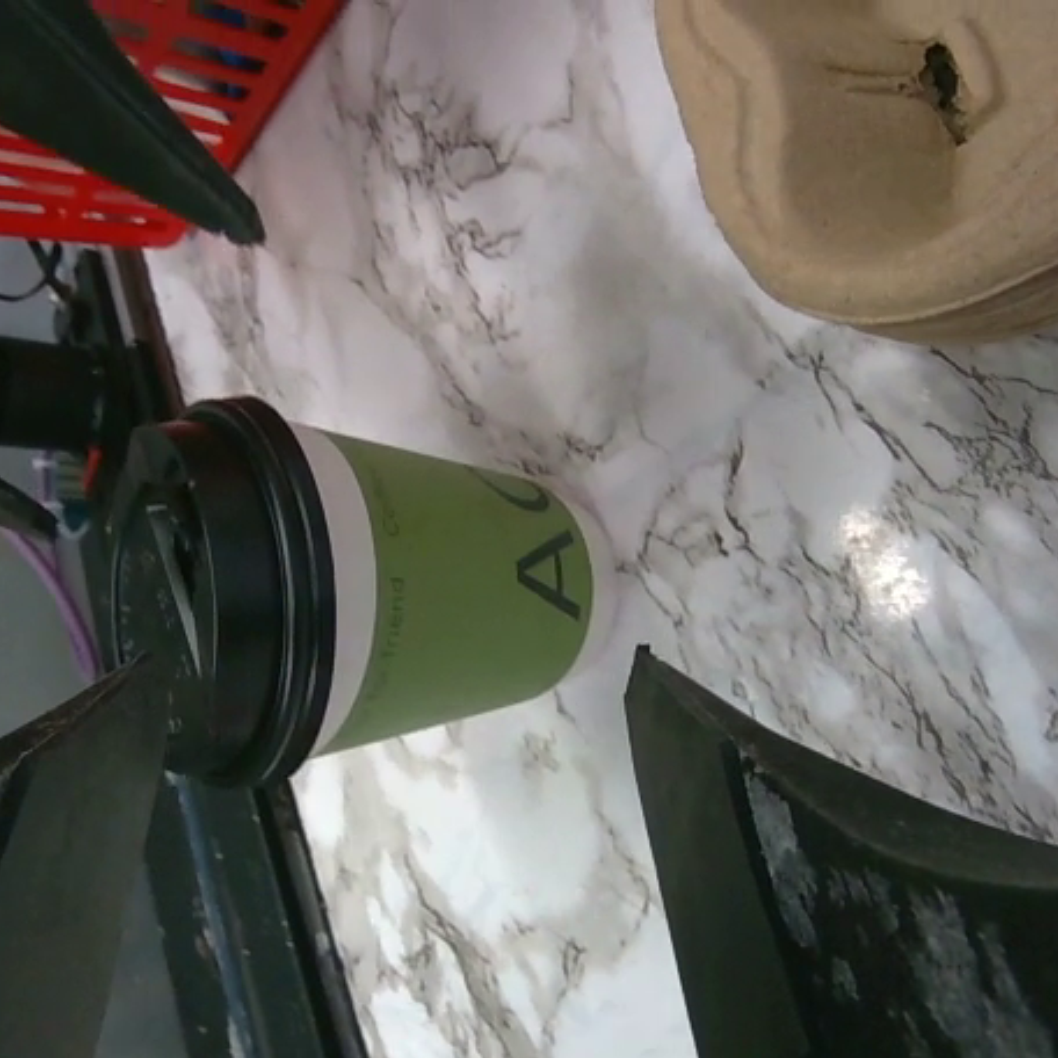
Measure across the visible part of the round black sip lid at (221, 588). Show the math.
Physical size ≈ 8.2 cm
Edge pixels: (217, 402), (227, 783)
Size in pixels = √((227 − 217)² + (783 − 402)²) = 381 px
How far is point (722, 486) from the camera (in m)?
0.23
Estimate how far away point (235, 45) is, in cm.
36.7
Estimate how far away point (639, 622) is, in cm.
25.4
